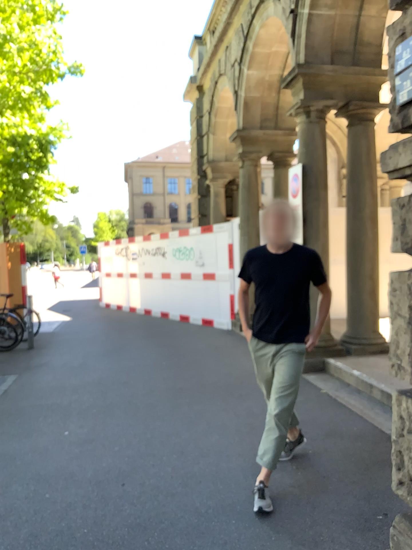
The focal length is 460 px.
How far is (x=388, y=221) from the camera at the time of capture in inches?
76.8

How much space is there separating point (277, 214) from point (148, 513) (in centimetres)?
192

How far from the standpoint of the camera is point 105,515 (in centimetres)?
269

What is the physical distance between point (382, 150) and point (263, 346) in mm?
1447

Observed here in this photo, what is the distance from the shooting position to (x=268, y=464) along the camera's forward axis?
8.89 ft

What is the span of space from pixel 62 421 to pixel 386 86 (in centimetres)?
383

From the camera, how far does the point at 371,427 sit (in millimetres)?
3865

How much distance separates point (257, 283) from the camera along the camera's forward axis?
2973 mm

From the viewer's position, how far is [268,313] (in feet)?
9.62

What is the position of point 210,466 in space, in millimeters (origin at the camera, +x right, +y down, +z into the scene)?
(24, 1351, 3254)

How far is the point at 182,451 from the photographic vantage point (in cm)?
354

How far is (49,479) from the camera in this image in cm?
318

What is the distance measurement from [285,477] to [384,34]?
2.57 m

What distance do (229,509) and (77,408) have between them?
7.98ft

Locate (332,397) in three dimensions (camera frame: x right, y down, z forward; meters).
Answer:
(1.25, 1.23, 4.60)

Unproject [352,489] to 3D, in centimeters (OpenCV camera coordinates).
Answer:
(90, 134, 287)

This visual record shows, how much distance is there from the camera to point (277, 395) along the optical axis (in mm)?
2830
